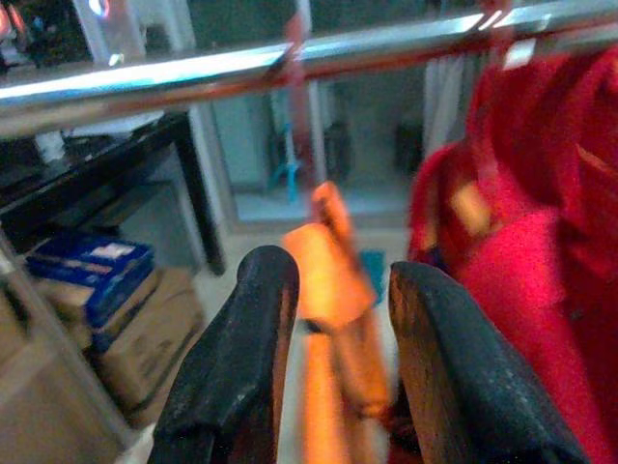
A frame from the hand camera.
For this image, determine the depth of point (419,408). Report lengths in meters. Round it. 0.08 m
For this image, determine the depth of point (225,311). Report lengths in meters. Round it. 0.07 m
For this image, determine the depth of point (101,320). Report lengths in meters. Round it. 0.83 m
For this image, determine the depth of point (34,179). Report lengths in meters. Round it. 0.79 m
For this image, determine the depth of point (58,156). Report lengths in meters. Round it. 0.89 m
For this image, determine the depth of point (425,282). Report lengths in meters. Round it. 0.08 m
